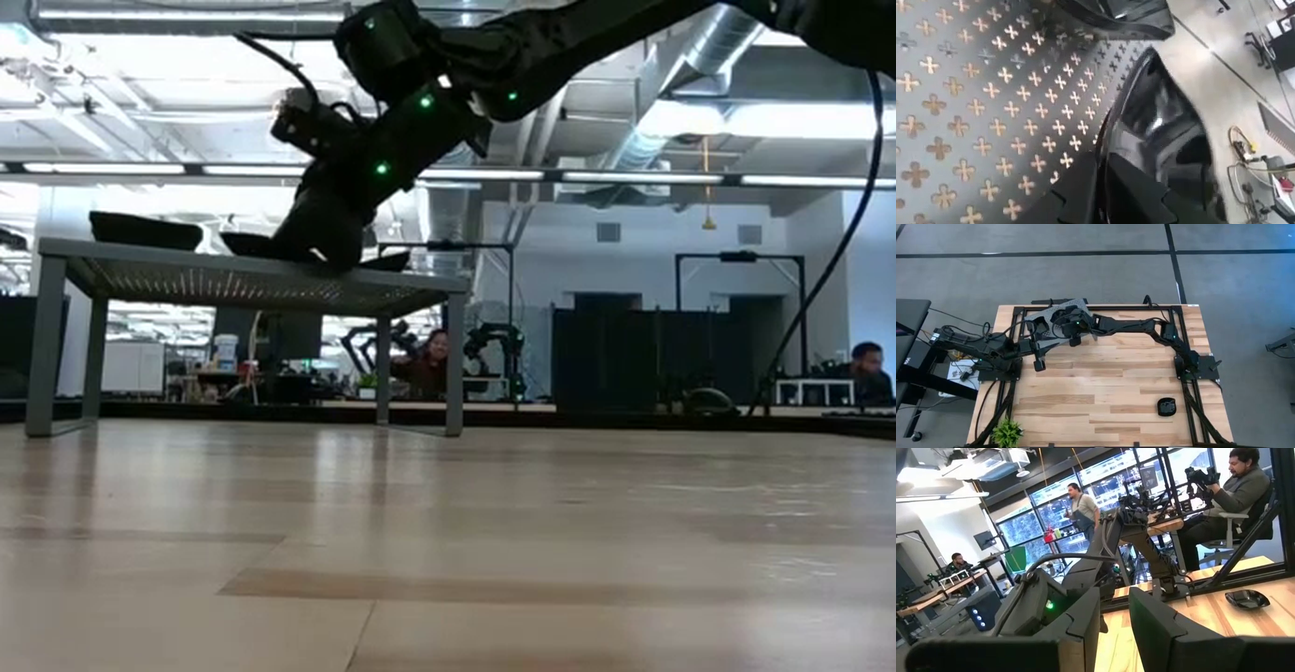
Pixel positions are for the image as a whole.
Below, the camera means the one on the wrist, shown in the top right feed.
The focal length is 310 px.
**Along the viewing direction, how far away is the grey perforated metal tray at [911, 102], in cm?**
9.2 cm

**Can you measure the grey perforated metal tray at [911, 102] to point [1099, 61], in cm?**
10.3 cm

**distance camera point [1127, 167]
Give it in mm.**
93 mm

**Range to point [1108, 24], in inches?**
5.5 in

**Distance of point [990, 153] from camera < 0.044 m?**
no

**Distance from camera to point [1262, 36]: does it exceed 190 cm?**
yes

